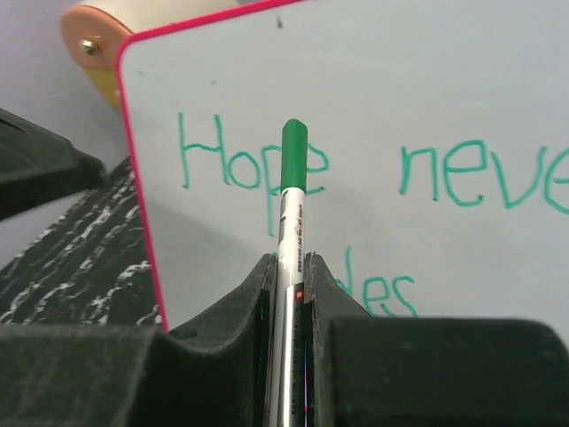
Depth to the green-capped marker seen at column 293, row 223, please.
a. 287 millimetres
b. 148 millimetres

b. 148 millimetres

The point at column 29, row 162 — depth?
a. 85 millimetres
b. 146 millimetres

b. 146 millimetres

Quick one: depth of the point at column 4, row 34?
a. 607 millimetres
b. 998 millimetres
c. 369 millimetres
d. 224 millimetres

a. 607 millimetres

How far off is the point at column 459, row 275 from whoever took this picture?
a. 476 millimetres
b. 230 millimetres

b. 230 millimetres

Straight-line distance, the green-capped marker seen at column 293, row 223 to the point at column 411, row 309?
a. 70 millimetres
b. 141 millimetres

b. 141 millimetres

